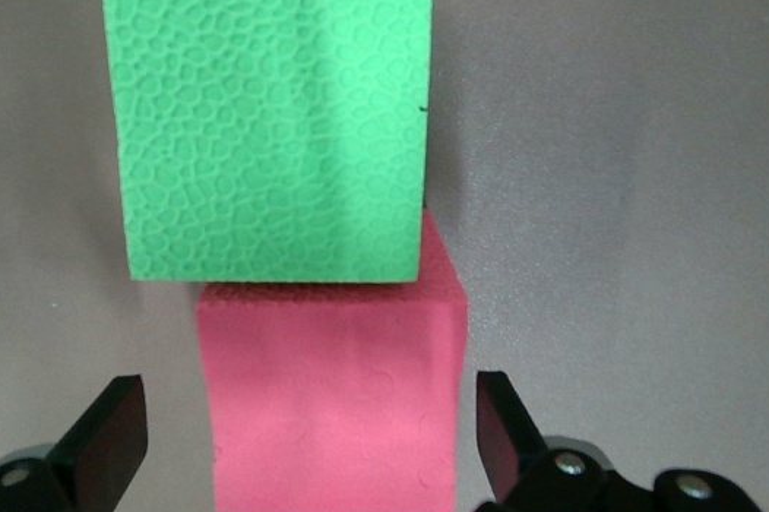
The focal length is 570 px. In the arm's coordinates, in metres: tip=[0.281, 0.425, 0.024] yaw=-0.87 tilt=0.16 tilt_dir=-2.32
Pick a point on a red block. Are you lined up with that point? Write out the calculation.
Red block: pixel (331, 403)
Going straight down, the gripper lands at: (311, 383)
Gap right in the image ≈ 0.006 m
Gap up in the image ≈ 0.018 m, ignoring height (the point only appears below the landing spot because of the viewpoint)
Image right, in the arm's axes = (cos(yaw), sin(yaw)) = (cos(-0.87), sin(-0.87)) = (0.645, -0.764)
Image up, in the arm's axes = (-sin(yaw), cos(yaw)) = (0.764, 0.645)
Move = gap right * image right + gap up * image up = 0.006 * (0.645, -0.764) + 0.018 * (0.764, 0.645) = (0.018, 0.007) m
New position = tip + move = (0.281, 0.425) + (0.018, 0.007) = (0.299, 0.432) m
Length of the move = sqrt(0.018^2 + 0.007^2) = 0.019 m
Lined up (within 0.02 m)? 0.019 < 0.02, so yes
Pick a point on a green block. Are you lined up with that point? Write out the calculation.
Green block: pixel (269, 123)
Going straight down, the gripper lands at: (311, 383)
Gap right in the image ≈ -0.005 m
Gap up in the image ≈ 0.083 m
Image right, in the arm's axes = (cos(yaw), sin(yaw)) = (cos(-0.87), sin(-0.87)) = (0.645, -0.764)
Image up, in the arm's axes = (-sin(yaw), cos(yaw)) = (0.764, 0.645)
Move = gap right * image right + gap up * image up = -0.005 * (0.645, -0.764) + 0.083 * (0.764, 0.645) = (0.060, 0.057) m
New position = tip + move = (0.281, 0.425) + (0.060, 0.057) = (0.341, 0.482) m
Length of the move = sqrt(0.060^2 + 0.057^2) = 0.083 m
Lined up (within 0.02 m)? 0.083 >= 0.02, so no
